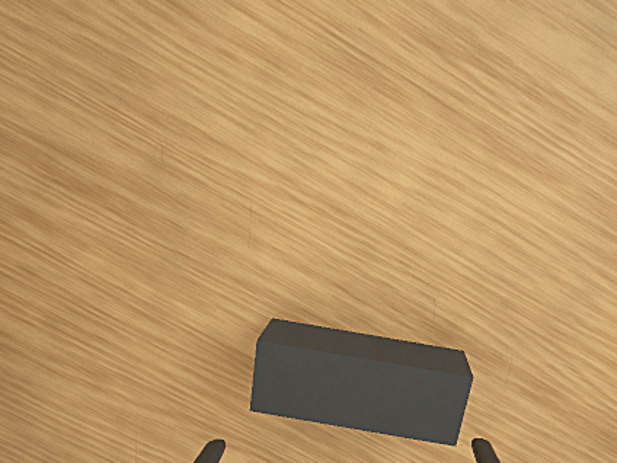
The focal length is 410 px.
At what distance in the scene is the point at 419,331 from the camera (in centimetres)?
20.1

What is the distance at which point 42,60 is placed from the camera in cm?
21.0

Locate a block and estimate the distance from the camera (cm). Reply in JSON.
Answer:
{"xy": [361, 382], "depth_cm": 18.5}

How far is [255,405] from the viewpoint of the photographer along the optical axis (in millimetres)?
198

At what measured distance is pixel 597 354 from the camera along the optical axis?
18.5 centimetres

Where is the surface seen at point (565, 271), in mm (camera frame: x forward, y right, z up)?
(181, 123, -19)

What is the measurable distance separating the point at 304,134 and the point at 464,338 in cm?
12.6

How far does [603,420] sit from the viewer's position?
0.627 ft

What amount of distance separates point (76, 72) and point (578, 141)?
0.746ft

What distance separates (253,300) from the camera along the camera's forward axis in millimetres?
215

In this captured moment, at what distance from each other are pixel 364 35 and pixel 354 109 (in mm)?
30

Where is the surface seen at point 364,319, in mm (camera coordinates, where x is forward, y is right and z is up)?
(205, 29, -45)

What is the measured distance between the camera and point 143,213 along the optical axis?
0.710 feet

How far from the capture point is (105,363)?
0.783ft
